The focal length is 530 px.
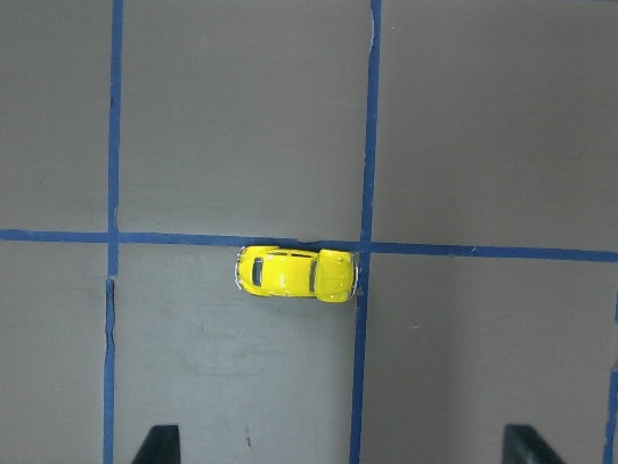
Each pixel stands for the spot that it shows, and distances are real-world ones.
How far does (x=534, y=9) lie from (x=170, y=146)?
1.172 ft

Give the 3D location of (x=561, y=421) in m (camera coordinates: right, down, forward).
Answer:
(0.240, 0.180, 0.503)

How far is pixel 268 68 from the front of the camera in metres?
0.50

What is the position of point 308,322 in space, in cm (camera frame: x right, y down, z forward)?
(-0.1, 8.6, 50.4)

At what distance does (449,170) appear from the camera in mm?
497

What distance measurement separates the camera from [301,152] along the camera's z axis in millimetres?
499

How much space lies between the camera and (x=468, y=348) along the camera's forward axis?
0.50 m

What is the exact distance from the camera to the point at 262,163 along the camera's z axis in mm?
499

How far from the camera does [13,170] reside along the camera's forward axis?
0.50 metres

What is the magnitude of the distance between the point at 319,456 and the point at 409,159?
0.30m

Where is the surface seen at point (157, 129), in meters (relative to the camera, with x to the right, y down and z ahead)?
(-0.142, -0.097, 0.498)

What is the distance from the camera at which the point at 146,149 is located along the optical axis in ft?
1.64

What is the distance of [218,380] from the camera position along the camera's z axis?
50.5cm

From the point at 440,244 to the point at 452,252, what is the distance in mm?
13

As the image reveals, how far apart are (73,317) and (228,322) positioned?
0.494 ft

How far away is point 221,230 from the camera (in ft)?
1.65

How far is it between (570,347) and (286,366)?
0.882ft
